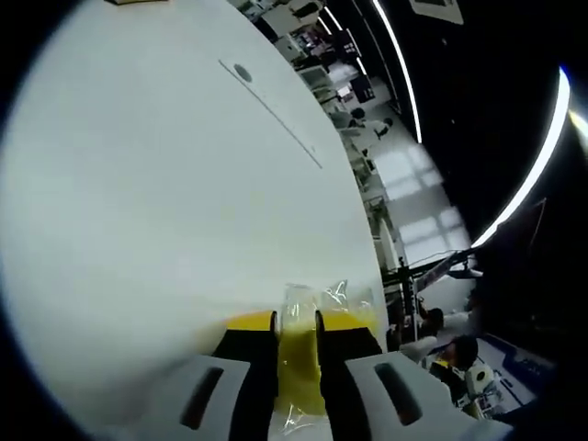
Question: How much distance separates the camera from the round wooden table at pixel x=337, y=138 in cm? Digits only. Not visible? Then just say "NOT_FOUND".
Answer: NOT_FOUND

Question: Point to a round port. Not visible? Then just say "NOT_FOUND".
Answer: x=242, y=71

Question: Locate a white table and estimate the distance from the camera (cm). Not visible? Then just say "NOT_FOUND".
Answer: x=165, y=202, 9.3 cm

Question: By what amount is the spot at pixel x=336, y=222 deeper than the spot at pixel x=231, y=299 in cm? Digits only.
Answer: 25.0

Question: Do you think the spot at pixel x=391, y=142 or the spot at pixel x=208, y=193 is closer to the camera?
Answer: spot at pixel x=208, y=193

